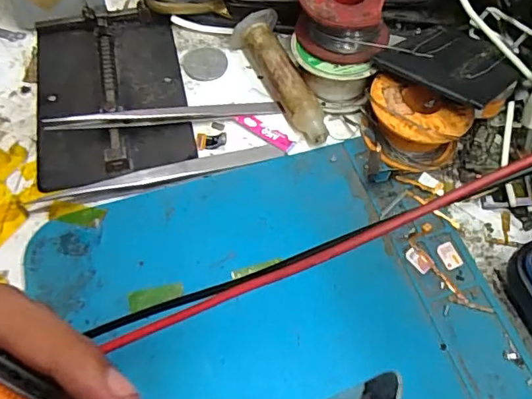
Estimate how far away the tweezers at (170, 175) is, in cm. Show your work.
Edge pixels: (26, 208), (277, 148)
Real size parallel to the image plane ≈ 13.1 cm
Size in the image = √((277 - 26)² + (208 - 148)²) = 258 px
Focal length ≈ 500 px
Depth = focal length · real size / size in the image = 500 · 13.1 / 258 = 25.4 cm
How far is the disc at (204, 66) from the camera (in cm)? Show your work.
Edge pixels: (180, 64), (228, 64)
Real size parallel to the image plane ≈ 2.9 cm
Size in the image = 228 - 180 = 48 px
Depth = focal length · real size / size in the image = 500 · 2.9 / 48 = 30.2 cm
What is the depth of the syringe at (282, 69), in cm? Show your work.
Edge pixels: (247, 16), (310, 145)
Real size parallel to the image plane ≈ 8.3 cm
Size in the image = √((310 - 247)² + (145 - 16)²) = 144 px
Depth = focal length · real size / size in the image = 500 · 8.3 / 144 = 28.8 cm
